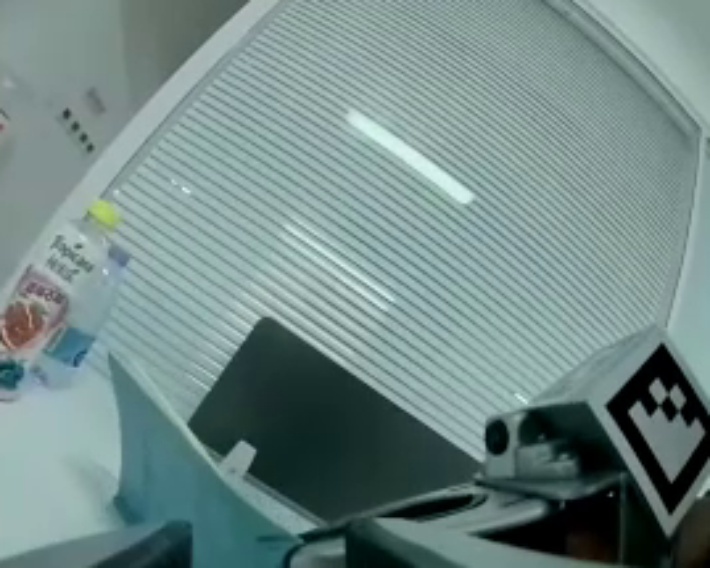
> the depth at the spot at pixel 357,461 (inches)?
25 inches from the camera.
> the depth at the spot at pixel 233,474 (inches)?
22 inches from the camera.
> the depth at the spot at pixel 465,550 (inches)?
3 inches from the camera.
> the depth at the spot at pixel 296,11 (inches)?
33 inches from the camera.
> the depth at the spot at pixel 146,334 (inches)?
24 inches from the camera.
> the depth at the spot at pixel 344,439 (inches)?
25 inches from the camera.
